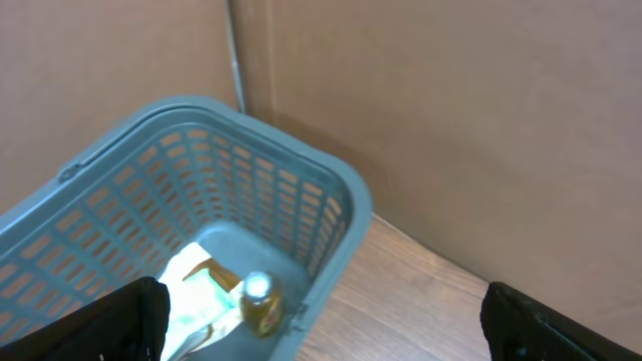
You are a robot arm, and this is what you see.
Out of the spot at (139, 14) and the spot at (227, 81), closest to the camera is the spot at (139, 14).
Out of the spot at (25, 315) and the spot at (256, 22), closest to the camera is the spot at (25, 315).
Out of the spot at (62, 65) and the spot at (495, 344), closest to the camera is the spot at (495, 344).
The spot at (495, 168) appears at a camera distance of 17 in.
